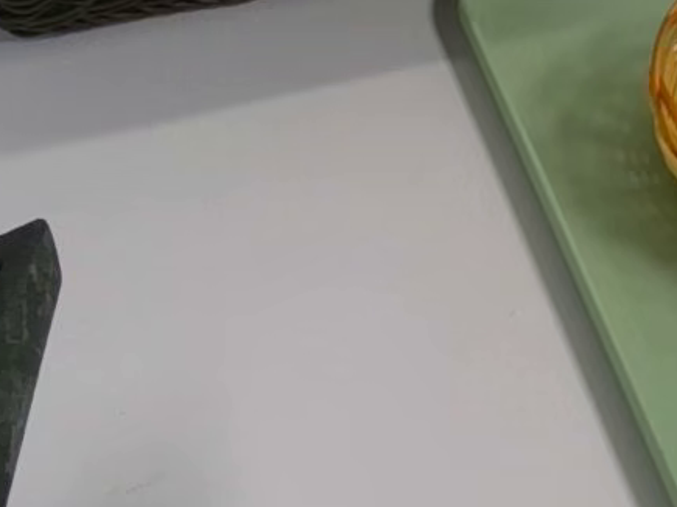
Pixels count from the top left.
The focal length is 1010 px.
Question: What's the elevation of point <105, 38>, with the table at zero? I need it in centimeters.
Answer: 0.0

